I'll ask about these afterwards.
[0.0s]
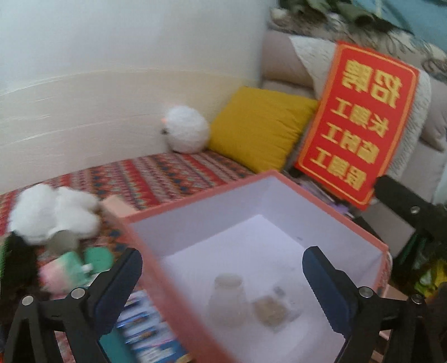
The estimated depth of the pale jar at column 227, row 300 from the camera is 30.2 cm.
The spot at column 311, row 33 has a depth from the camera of 61.6 cm.
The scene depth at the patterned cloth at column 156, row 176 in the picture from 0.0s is 59.5 cm.
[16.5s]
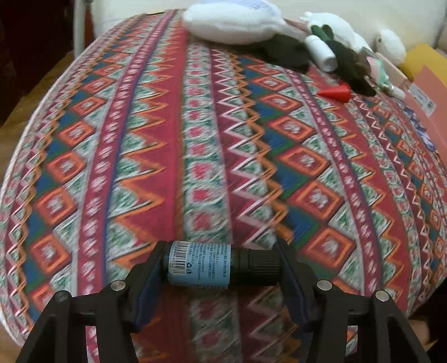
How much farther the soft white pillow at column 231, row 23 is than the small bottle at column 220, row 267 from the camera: 11.9 cm.
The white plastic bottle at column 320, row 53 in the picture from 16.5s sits 27.8 cm from the camera.
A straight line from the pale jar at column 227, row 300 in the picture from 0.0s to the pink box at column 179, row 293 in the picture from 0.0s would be 15.0 cm long.
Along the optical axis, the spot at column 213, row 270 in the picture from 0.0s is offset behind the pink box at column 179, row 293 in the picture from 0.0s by 17.1 cm.
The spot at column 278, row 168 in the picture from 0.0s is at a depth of 69.6 cm.
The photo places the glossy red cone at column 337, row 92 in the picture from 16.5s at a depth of 22.6 cm.
